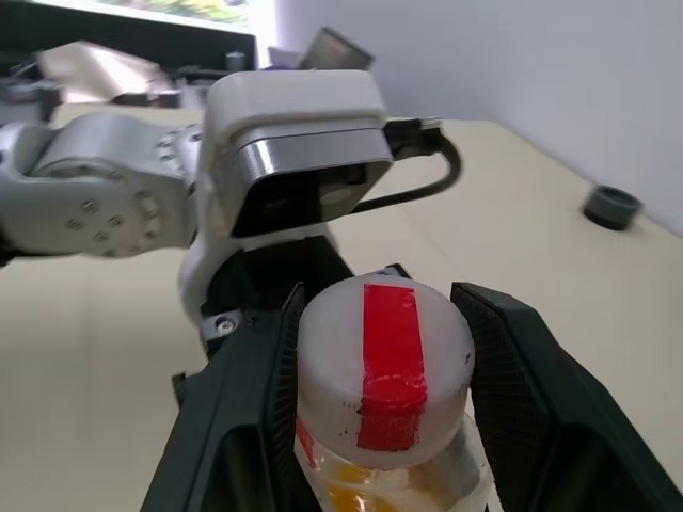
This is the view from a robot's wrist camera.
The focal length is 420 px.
Between pixel (73, 157) and pixel (236, 383), the one more in the foreground is pixel (236, 383).
The range from the camera to the red strip at (386, 373) is 0.079 m.
The red strip at (386, 373) and pixel (208, 369) are 0.032 m apart.
In camera coordinates, pixel (68, 137) has a depth of 0.185 m.
The real-world distance between pixel (73, 157) and pixel (68, 137) is approximately 0.018 m.
The camera is separated from pixel (208, 369) by 0.068 m.
